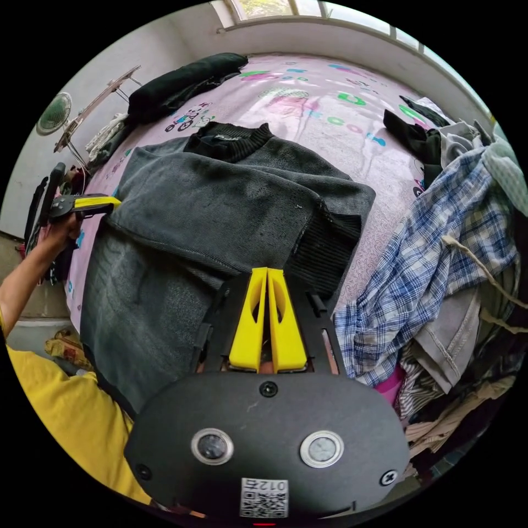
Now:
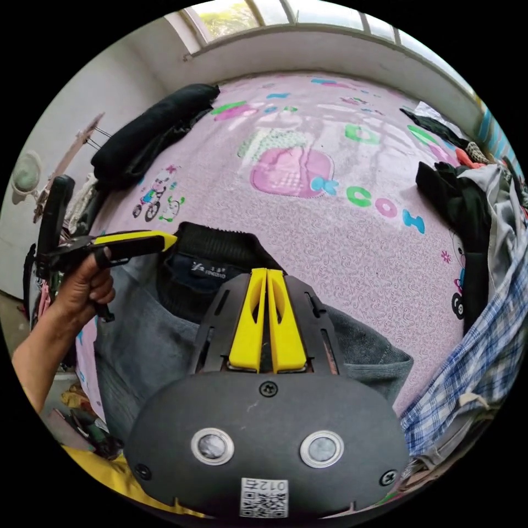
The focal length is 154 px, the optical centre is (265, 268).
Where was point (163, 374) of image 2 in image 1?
[170, 198]
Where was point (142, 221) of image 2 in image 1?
[174, 132]
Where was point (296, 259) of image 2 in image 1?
[288, 138]
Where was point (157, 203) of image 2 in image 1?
[190, 121]
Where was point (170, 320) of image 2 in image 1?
[195, 156]
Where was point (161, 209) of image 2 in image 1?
[194, 123]
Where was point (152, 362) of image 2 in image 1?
[163, 192]
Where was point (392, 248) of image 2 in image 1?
[355, 145]
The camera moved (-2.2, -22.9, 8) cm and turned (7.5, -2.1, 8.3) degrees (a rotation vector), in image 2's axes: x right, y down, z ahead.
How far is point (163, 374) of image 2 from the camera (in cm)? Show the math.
Same point in image 1: (170, 198)
Lens distortion: too large to triangulate
Estimated depth ≈ 16.8 cm
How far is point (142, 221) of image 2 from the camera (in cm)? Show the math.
Same point in image 1: (174, 132)
Lens distortion: too large to triangulate
Estimated depth ≈ 30.8 cm
